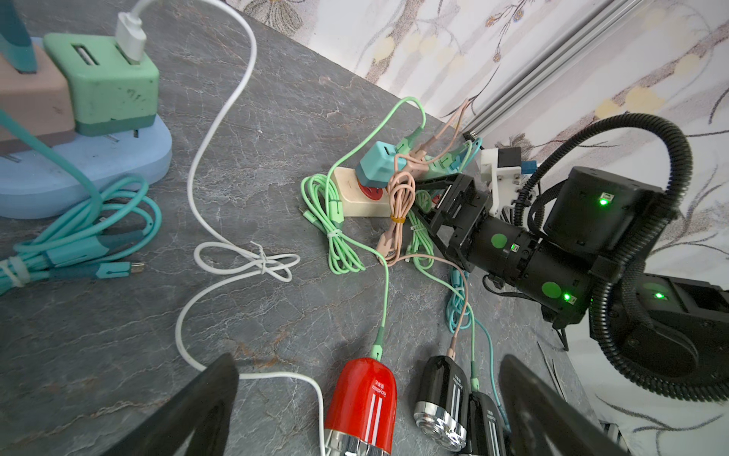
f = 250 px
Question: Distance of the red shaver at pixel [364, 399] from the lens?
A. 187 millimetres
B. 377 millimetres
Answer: A

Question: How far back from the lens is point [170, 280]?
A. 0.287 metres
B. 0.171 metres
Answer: B

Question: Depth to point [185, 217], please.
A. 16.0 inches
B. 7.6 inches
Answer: B

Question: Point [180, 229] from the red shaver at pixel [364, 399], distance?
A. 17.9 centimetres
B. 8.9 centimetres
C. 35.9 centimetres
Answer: A

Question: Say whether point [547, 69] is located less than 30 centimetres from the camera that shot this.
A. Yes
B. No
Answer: B

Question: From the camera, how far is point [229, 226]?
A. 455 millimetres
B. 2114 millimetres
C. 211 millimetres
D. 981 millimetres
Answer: C

